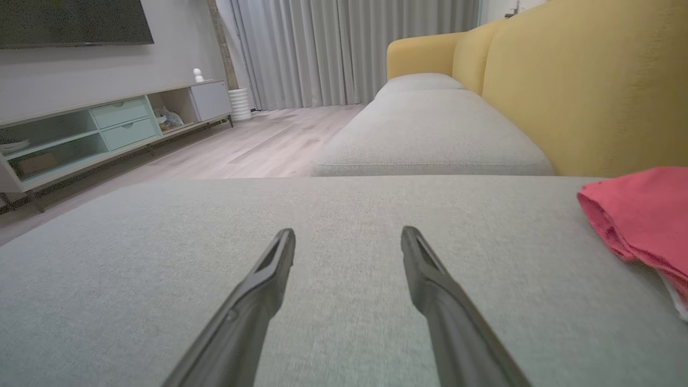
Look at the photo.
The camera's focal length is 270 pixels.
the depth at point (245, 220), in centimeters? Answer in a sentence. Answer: From where the picture was taken, point (245, 220) is about 32.7cm away.
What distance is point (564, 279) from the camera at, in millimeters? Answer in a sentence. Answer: The distance from the camera to point (564, 279) is 203mm.
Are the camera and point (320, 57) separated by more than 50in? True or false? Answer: True.
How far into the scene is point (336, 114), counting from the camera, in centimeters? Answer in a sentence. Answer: The camera sees point (336, 114) at a depth of 298.2cm.
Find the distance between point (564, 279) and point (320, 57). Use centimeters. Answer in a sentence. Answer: The distance separating point (564, 279) and point (320, 57) is roughly 385.1cm.
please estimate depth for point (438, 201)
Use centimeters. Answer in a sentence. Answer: Point (438, 201) appears at a camera distance of 32.4cm.
